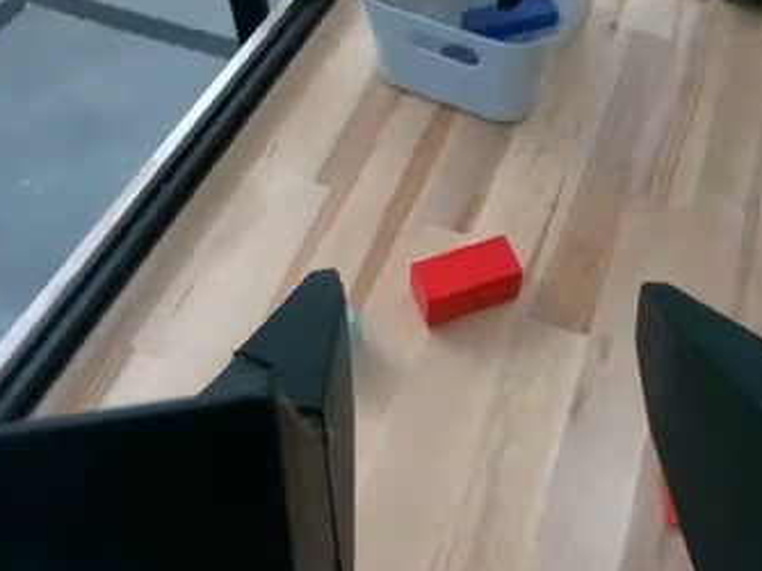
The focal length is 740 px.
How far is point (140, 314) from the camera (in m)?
0.431
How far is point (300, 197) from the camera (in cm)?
49.0
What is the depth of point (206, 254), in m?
0.460
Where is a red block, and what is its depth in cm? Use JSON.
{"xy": [466, 277], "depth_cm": 42.6}
